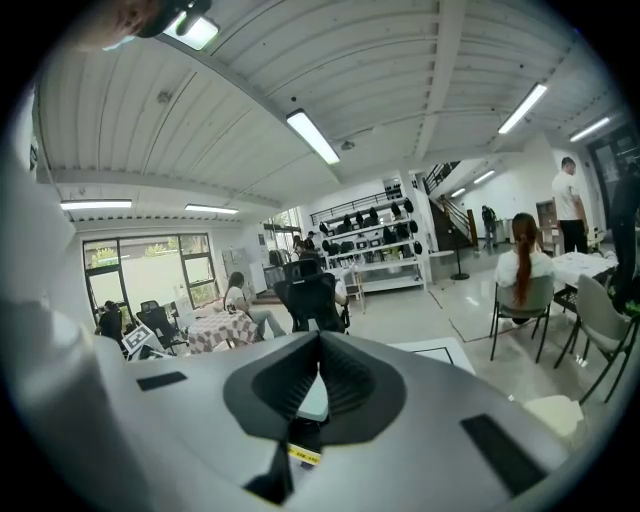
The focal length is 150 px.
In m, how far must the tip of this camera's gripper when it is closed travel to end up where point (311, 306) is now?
1.090

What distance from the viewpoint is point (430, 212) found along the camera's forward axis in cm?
336.6

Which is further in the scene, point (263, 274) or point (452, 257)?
point (263, 274)

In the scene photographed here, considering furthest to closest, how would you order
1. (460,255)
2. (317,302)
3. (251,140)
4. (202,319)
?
(460,255) → (251,140) → (202,319) → (317,302)

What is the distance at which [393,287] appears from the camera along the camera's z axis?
288.1cm

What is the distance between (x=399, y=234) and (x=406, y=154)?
186.6cm

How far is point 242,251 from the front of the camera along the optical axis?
427.7 centimetres

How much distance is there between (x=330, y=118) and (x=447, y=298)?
3.278m

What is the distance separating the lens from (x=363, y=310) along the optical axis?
8.052ft

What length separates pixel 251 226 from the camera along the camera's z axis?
4.435 meters

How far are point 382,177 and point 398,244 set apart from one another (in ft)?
5.393

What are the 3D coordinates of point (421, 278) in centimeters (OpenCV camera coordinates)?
(214.2, 49.8, 287.6)

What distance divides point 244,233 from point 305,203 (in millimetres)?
2201

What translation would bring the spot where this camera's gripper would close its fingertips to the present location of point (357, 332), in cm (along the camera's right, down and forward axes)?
(49.5, 100.2, 179.2)

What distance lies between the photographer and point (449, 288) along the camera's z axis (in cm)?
236.7

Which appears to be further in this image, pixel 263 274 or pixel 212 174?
pixel 263 274

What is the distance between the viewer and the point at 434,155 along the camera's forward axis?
8.452ft

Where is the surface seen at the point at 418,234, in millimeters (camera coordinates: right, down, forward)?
(1954, -422, 2726)

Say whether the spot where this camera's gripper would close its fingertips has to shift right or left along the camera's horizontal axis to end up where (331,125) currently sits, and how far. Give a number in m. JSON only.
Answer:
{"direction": "right", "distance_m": 0.146}

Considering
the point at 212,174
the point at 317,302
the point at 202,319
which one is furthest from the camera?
the point at 212,174

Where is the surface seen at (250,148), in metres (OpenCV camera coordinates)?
(-1.044, -1.569, 1.818)

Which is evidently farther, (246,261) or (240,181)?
(246,261)

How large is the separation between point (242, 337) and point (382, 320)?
1848mm

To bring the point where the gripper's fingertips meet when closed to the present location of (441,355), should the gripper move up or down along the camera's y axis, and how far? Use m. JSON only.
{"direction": "down", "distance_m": 0.266}

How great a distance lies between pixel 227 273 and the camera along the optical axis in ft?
12.579

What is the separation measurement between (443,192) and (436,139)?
5.044 ft

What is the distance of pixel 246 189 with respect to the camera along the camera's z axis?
2849 mm
